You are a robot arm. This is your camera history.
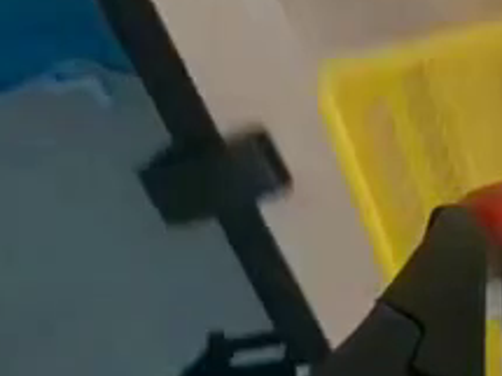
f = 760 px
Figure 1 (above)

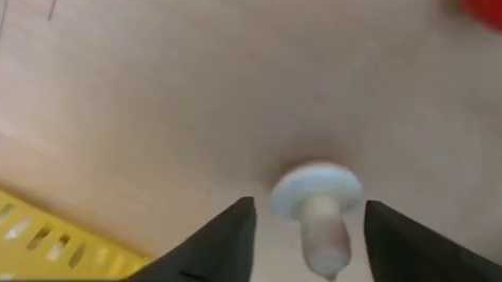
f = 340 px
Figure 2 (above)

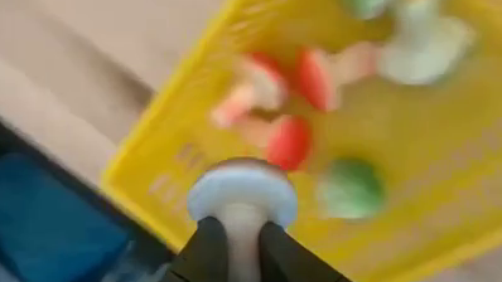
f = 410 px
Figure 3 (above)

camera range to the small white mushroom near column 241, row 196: 10 cm
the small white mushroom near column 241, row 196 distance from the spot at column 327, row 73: 8 cm
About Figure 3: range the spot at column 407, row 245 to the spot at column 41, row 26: 20 cm
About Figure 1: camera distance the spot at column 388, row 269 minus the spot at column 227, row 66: -6 cm
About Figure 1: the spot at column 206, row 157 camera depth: 28 cm
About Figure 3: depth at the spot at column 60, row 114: 24 cm
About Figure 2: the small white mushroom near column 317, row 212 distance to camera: 10 cm
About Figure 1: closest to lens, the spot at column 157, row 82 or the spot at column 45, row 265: the spot at column 157, row 82
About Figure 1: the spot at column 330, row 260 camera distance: 29 cm
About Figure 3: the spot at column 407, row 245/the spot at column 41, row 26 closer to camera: the spot at column 407, row 245
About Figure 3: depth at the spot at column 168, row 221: 18 cm
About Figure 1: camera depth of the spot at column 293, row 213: 28 cm
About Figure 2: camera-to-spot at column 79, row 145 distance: 12 cm
